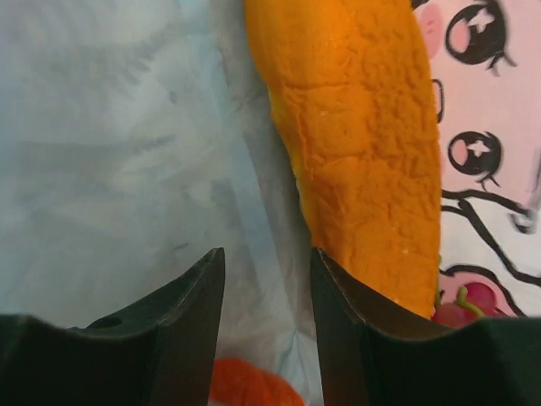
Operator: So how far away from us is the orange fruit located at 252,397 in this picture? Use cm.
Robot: around 15.5cm
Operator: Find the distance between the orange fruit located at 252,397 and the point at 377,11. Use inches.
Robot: around 6.4in
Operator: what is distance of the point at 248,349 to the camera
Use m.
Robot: around 0.174m
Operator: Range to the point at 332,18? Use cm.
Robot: around 12.5cm
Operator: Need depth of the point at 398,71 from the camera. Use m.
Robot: around 0.137m
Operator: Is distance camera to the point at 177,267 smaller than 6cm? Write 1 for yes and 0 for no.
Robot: 0
